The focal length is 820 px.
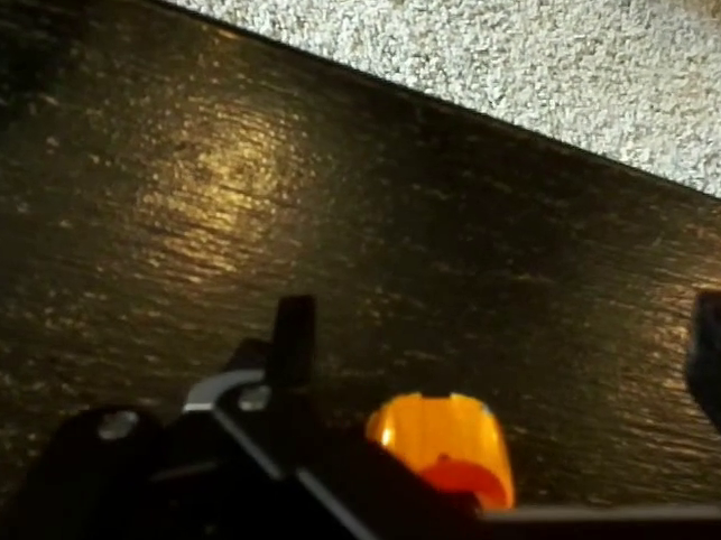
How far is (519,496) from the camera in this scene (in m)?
0.188

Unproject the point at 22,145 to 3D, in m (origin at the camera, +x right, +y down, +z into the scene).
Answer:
(-0.067, -0.025, 0.161)

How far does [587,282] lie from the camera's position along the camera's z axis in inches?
8.28

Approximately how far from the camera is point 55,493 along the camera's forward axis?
100mm

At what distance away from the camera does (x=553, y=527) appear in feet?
0.314

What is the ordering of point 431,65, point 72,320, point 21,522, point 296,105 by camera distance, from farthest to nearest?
point 431,65, point 296,105, point 72,320, point 21,522

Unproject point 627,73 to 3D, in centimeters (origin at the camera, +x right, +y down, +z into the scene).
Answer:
(26.9, -19.9, 82.3)

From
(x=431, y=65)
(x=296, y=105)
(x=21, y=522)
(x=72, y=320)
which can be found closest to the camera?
(x=21, y=522)

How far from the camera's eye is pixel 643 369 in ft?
0.692

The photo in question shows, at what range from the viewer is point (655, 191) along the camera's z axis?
229mm

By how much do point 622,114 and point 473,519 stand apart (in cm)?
77.8

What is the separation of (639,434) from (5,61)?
0.168 m

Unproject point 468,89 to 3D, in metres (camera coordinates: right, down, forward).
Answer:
(0.097, -0.165, 0.739)

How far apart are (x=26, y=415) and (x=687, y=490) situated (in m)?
0.155

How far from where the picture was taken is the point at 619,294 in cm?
21.4

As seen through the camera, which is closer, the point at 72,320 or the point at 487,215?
the point at 72,320

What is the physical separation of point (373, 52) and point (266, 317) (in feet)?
1.883

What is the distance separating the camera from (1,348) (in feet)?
0.496

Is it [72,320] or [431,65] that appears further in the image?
[431,65]

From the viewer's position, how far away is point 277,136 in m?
0.185

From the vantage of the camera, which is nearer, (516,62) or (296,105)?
(296,105)

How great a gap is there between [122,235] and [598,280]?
0.119 m

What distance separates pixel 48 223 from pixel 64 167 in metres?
0.012
